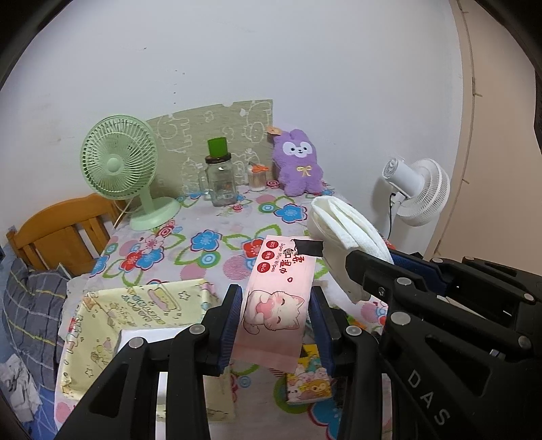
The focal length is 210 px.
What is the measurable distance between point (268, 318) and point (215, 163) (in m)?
0.475

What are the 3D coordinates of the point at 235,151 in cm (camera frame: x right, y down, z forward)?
(-12.3, -27.6, 63.0)

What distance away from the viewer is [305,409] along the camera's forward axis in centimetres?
17.9

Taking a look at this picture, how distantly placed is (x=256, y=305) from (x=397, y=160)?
749 mm

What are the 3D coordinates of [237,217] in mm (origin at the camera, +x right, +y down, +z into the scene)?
(-89, -48, 519)

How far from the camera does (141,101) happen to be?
0.443 m

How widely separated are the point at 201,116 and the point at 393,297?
0.664 m

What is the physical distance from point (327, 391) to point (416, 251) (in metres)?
1.427

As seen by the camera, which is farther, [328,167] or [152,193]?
[328,167]

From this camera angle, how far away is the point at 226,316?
0.088 metres

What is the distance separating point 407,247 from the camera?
1167 mm

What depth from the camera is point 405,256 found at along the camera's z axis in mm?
103

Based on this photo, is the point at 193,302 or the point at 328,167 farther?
the point at 328,167

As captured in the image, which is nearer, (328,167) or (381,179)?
(328,167)

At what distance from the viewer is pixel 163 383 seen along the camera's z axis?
19.4 cm

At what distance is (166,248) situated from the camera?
43.4 centimetres

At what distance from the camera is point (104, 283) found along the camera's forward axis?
34.4 cm

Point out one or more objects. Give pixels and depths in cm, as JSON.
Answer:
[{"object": "yellow fabric bin", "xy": [142, 305], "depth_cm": 22.4}, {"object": "pink wet-wipe pack", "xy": [278, 291], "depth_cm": 11.8}, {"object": "bench", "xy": [210, 237], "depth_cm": 45.4}]
